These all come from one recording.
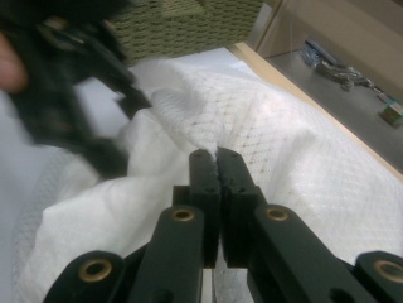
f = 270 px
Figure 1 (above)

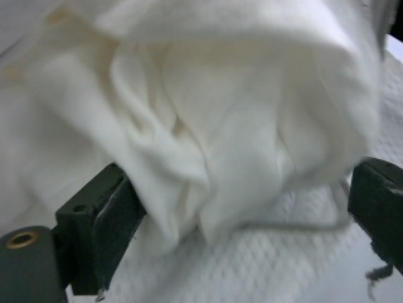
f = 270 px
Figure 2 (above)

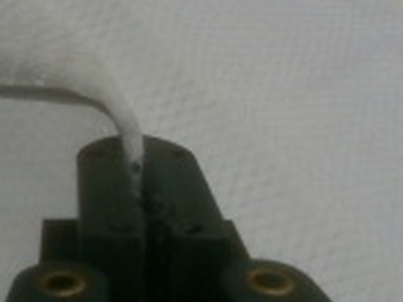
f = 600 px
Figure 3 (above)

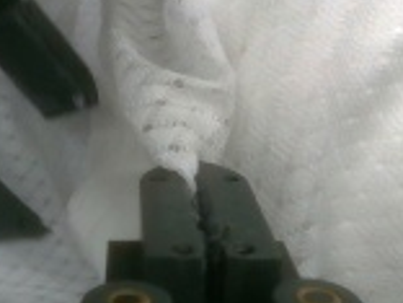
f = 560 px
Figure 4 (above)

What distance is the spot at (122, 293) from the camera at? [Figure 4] 72 mm
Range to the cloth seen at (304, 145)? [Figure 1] 179 mm
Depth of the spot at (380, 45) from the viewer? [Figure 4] 154 mm
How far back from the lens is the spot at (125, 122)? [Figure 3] 128 mm
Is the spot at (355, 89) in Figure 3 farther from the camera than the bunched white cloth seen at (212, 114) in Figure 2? yes
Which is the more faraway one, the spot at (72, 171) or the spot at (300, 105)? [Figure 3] the spot at (300, 105)
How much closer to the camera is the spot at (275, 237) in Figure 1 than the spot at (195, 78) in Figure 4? 80 mm
